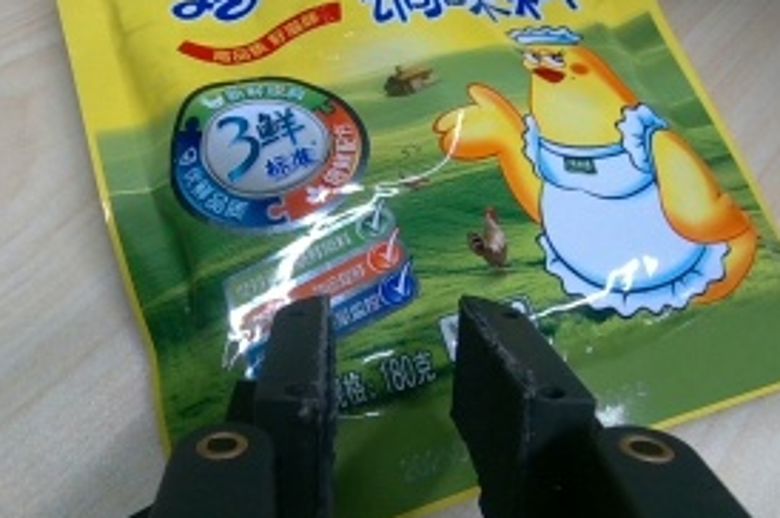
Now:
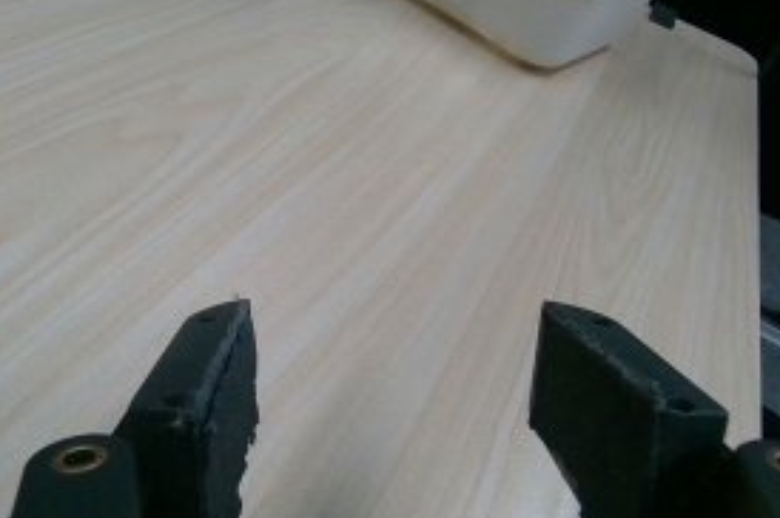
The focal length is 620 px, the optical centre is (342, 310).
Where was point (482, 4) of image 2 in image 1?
out of view
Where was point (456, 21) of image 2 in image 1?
out of view
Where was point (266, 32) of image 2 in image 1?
out of view
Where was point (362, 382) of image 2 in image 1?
hidden
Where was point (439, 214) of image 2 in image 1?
[726, 41]
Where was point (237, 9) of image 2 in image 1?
out of view
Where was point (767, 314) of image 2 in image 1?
out of view
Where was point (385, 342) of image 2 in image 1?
hidden
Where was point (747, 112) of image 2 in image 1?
out of view
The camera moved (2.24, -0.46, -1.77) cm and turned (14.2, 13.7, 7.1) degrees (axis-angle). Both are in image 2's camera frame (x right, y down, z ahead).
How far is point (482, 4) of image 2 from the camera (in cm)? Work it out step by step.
Same point in image 1: out of view, so can't triangulate
Estimated depth: about 35.2 cm
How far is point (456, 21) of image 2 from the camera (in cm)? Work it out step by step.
Same point in image 1: out of view, so can't triangulate
Estimated depth: about 38.0 cm
